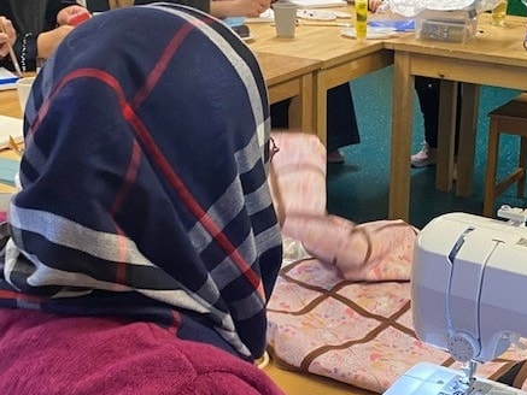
The estimated depth of the plastic storage box at (448,24) from the camera is 3.99 m.
Lengthwise, the plastic storage box at (448,24) comes in at around 0.18 m.
